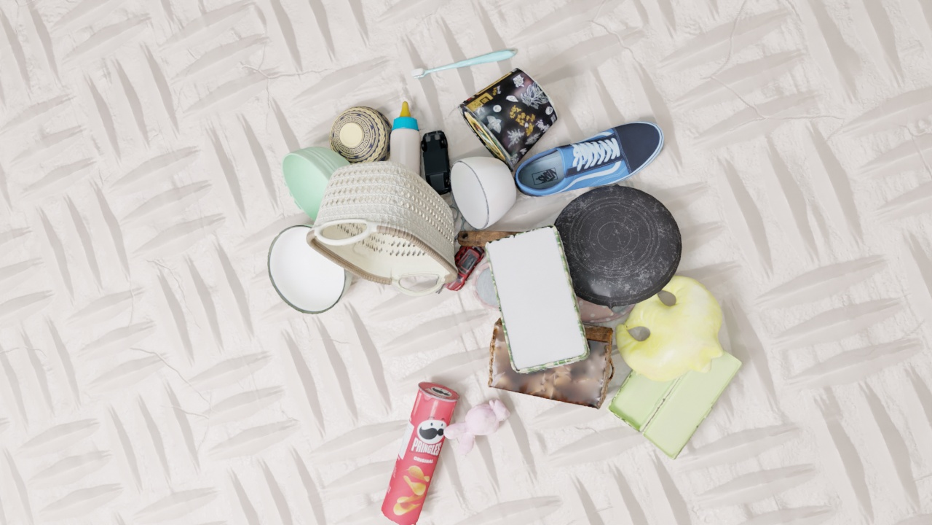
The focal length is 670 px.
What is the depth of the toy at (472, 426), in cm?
110.7
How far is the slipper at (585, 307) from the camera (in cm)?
107.7
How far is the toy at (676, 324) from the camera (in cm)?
101.3
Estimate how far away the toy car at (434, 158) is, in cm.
111.9
